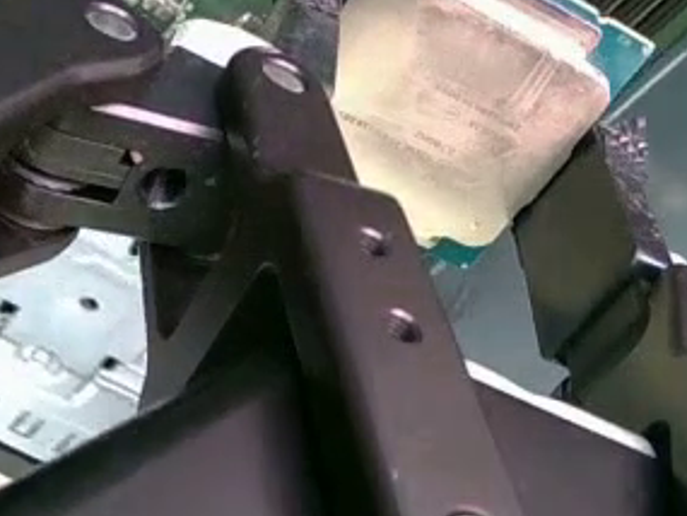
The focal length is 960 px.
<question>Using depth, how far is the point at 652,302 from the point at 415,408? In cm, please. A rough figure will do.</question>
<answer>It's about 6cm.</answer>
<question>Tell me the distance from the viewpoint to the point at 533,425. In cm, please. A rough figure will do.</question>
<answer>Depth: 9cm.</answer>
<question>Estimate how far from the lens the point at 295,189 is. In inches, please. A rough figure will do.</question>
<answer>Somewhere near 3in.</answer>
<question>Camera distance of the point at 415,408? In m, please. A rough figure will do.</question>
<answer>Its depth is about 0.07m.</answer>
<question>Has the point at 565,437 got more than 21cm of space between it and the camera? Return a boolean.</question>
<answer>False</answer>
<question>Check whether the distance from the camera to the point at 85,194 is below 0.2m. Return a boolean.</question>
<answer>True</answer>
